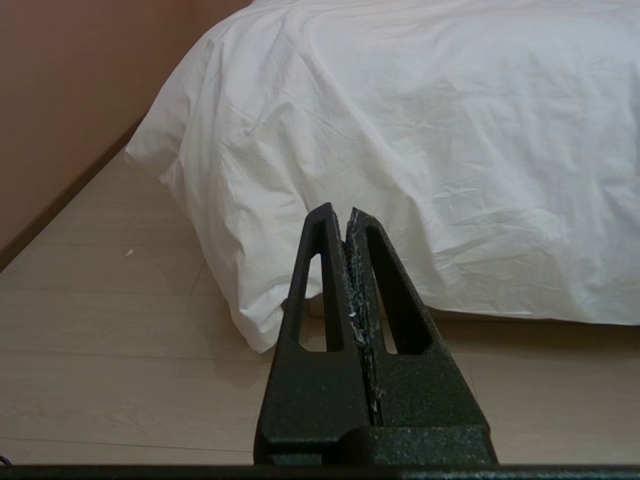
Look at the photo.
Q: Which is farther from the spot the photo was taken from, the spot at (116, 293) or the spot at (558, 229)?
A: the spot at (116, 293)
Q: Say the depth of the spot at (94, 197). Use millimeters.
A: approximately 1477mm
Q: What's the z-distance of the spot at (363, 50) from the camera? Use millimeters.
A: approximately 633mm
